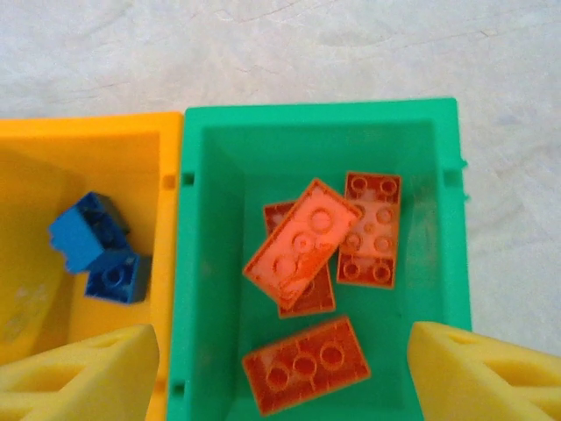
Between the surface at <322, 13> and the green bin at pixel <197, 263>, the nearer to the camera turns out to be the green bin at pixel <197, 263>.
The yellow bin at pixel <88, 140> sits seven inches from the camera.
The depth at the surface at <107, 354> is three inches.
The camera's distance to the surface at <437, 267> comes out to five inches.
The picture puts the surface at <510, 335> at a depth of eight inches.
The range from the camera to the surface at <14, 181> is eight inches.
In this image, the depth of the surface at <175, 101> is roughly ten inches.
